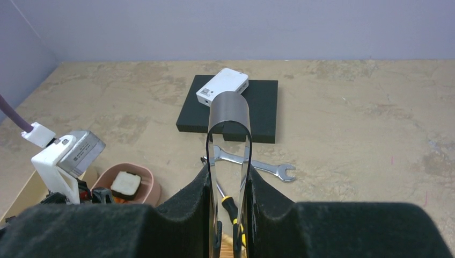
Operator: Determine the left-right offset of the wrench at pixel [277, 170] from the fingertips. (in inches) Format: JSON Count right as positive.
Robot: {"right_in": 3.2}
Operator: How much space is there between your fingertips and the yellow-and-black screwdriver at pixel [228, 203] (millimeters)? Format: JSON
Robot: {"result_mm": 228}
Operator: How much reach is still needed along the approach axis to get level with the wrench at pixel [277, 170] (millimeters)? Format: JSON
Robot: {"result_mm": 146}
